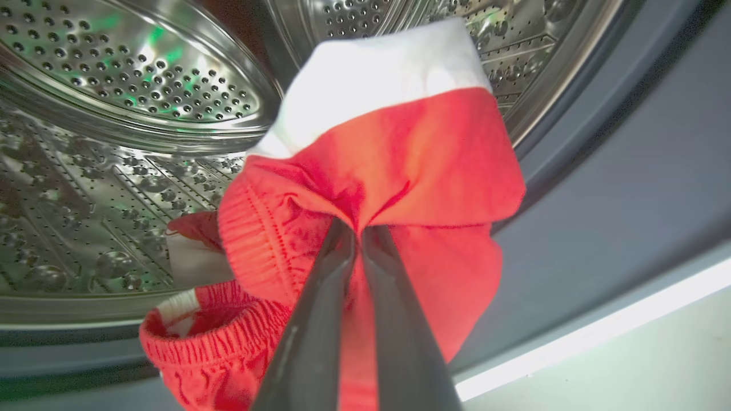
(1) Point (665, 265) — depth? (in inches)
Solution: The camera is 4.1 in from point (665, 265).
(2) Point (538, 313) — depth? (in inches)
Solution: The camera is 5.6 in from point (538, 313).
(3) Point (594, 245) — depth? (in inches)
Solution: The camera is 4.9 in from point (594, 245).
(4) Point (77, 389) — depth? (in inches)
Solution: The camera is 4.5 in from point (77, 389).
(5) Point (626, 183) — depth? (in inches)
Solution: The camera is 4.5 in from point (626, 183).
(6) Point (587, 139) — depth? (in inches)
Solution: The camera is 5.1 in from point (587, 139).
